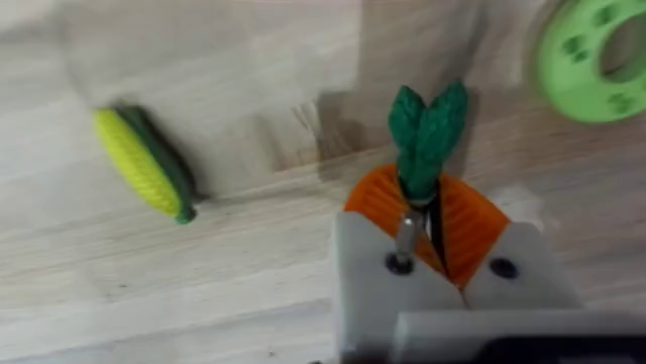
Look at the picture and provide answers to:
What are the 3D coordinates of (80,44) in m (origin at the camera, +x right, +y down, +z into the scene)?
(-0.154, -0.090, 0.236)

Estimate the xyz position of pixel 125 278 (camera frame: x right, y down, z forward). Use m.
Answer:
(-0.164, 0.078, 0.310)

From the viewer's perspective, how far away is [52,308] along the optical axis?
0.324 m

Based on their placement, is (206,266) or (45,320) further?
(45,320)

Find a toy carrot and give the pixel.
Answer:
(427,142)

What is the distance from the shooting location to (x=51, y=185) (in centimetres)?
28.2

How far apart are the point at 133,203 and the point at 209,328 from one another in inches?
5.02

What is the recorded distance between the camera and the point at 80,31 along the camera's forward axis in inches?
9.13

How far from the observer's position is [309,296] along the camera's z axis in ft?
1.017

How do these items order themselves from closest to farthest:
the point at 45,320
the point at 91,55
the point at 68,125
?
1. the point at 91,55
2. the point at 68,125
3. the point at 45,320

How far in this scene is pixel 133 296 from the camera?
0.317 meters

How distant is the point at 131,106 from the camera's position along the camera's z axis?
9.85 inches

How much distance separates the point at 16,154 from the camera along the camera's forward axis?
27.3 cm

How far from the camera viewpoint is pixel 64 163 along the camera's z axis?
0.275m

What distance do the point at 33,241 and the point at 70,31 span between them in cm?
17.6

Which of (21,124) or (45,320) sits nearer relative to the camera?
(21,124)

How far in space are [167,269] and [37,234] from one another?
107 mm

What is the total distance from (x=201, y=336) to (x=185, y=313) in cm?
2.7
